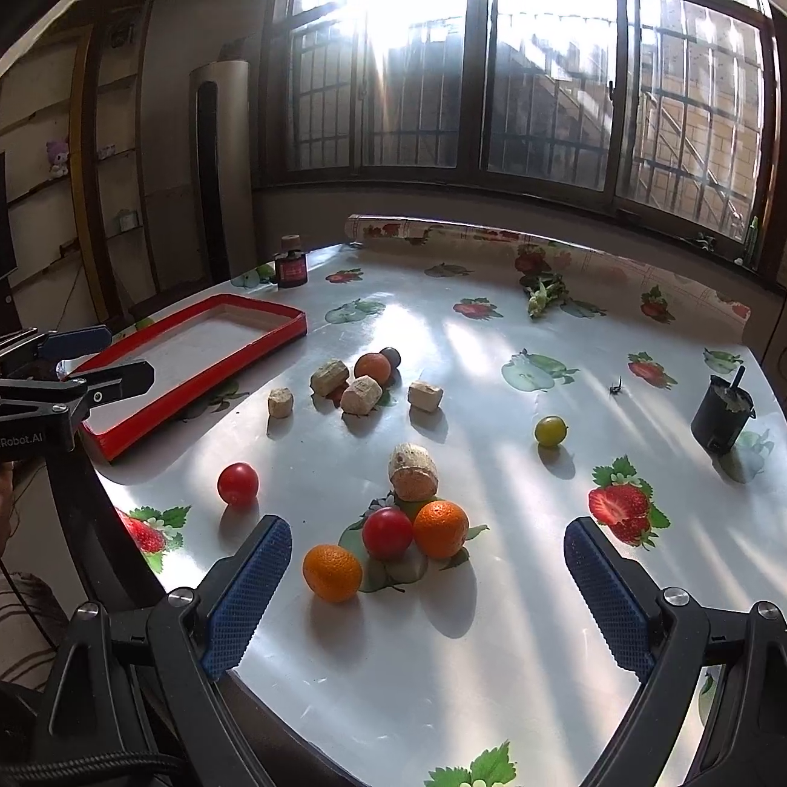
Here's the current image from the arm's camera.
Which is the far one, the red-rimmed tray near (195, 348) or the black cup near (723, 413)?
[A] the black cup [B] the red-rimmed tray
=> [B] the red-rimmed tray
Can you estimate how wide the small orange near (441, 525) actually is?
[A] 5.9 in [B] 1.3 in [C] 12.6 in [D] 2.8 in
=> [B] 1.3 in
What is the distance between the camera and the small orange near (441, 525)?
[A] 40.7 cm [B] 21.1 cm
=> [B] 21.1 cm
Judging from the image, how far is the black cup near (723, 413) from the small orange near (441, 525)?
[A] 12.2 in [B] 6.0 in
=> [A] 12.2 in
